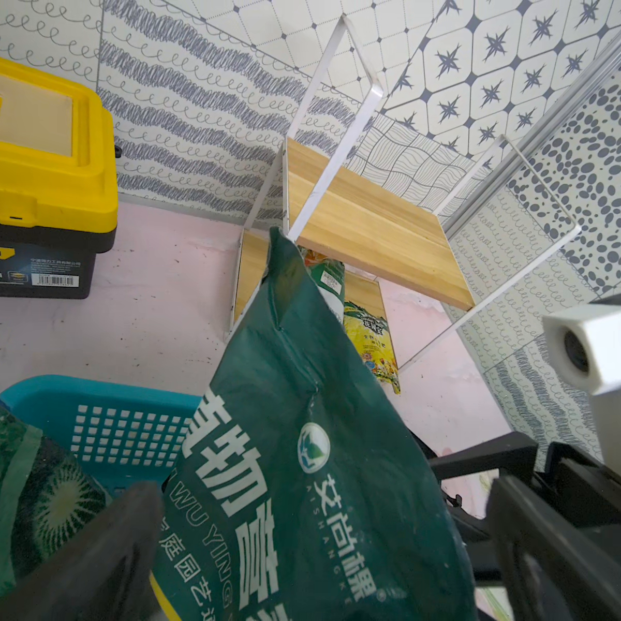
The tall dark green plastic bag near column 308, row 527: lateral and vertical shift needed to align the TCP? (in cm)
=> 1 centimeter left / 4 centimeters down.
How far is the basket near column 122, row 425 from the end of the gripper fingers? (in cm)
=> 29 centimeters.
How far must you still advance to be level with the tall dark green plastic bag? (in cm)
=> 2 centimeters.
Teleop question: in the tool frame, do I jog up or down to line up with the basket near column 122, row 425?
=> It's down.
